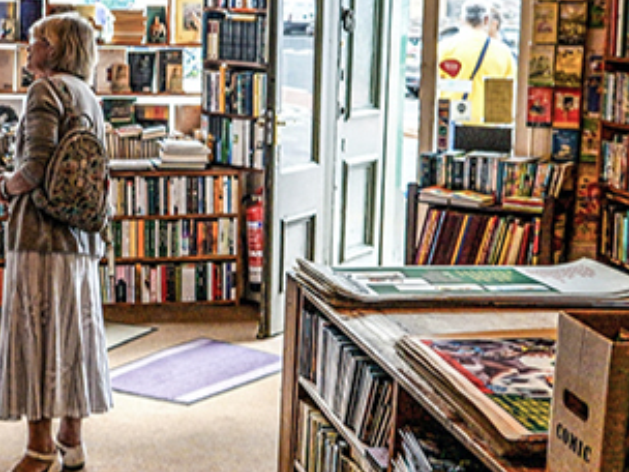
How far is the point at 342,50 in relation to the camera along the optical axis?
21.3 feet

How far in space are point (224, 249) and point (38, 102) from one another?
323 cm

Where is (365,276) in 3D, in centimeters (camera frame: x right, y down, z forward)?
(13, 11, 329)

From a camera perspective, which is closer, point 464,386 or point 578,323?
point 578,323

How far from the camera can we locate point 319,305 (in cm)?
326

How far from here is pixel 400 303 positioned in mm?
3070

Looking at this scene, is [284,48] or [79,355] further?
[284,48]

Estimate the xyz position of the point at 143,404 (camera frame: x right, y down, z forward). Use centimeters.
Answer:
(-71, 70, 516)

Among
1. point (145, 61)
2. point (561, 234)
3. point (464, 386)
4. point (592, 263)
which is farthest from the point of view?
point (145, 61)

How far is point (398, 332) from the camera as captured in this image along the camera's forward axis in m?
2.83

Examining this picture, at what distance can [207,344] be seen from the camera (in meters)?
6.22

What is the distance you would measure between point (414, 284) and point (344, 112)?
356cm

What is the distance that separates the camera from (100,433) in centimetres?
474

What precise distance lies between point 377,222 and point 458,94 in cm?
85

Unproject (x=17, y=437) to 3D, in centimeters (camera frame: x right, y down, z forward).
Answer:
(-113, 77, 469)

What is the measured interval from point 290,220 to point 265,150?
459mm

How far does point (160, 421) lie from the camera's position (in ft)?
16.2

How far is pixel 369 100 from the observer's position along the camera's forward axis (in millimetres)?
7071

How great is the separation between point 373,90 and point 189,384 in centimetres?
233

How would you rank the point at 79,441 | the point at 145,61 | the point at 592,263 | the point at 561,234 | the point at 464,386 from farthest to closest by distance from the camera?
the point at 145,61 → the point at 561,234 → the point at 79,441 → the point at 592,263 → the point at 464,386

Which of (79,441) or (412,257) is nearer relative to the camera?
(79,441)

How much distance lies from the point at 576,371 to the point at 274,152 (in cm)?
427

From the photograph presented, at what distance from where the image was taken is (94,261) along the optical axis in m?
3.99
